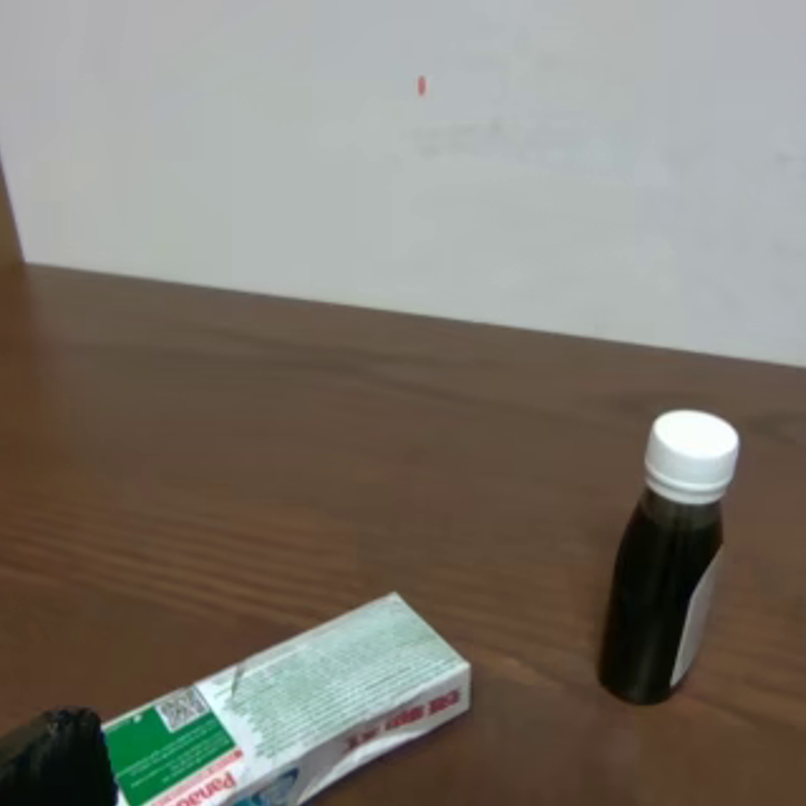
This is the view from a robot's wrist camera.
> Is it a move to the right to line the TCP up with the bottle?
Yes
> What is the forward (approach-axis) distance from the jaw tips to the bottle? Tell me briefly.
Estimated 17.0 cm.
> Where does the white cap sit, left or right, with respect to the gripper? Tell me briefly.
Right, judging by the image.
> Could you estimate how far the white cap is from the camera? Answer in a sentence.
Its depth is about 27.3 cm.
